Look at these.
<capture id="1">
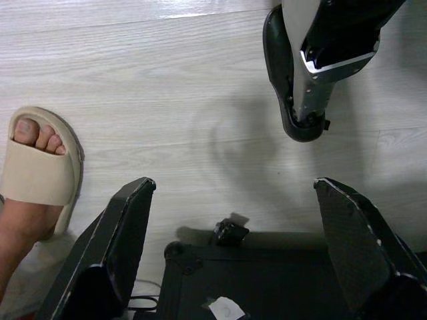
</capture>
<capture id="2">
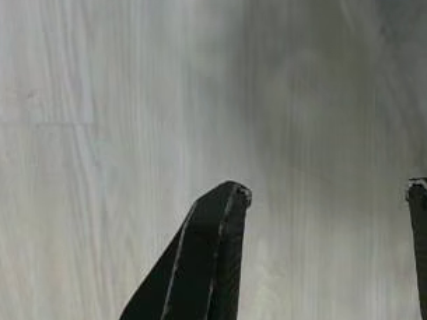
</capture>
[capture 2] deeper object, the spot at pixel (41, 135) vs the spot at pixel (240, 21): the spot at pixel (41, 135)
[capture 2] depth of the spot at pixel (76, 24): 58.8 centimetres
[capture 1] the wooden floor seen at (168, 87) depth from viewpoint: 41.7 centimetres
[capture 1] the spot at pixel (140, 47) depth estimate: 39.5 centimetres
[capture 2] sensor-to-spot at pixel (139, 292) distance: 7.7 centimetres
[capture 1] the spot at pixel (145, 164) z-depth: 46.9 centimetres
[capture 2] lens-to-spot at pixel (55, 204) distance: 65.6 centimetres
